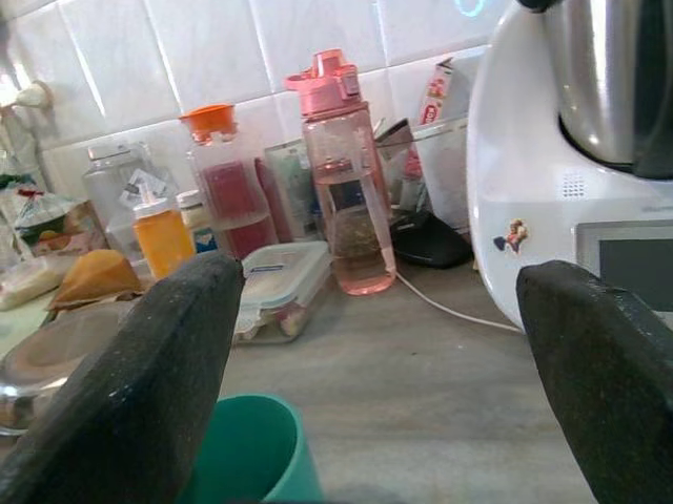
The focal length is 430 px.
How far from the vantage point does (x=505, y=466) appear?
0.253 meters

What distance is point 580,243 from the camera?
32.4 cm

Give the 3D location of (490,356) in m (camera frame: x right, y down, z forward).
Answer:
(0.129, 0.093, 0.351)

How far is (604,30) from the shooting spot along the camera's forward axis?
12.08 inches

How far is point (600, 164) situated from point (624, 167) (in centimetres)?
1.7

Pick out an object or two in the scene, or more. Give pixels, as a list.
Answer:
- teal cup (252, 462)

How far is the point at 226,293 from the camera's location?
0.090 meters

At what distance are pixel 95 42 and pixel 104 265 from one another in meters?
0.439

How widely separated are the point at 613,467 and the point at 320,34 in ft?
2.112

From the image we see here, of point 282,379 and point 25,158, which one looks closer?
point 282,379

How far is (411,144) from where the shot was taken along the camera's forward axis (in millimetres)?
538

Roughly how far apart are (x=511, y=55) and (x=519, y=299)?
37.8cm

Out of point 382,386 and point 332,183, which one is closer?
point 382,386

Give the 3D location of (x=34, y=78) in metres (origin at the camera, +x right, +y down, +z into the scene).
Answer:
(-0.582, -0.321, 0.827)

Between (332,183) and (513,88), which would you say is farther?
(332,183)

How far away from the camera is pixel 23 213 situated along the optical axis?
2.468 feet

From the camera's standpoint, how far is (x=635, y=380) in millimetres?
62

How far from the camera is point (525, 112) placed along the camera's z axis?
0.389m
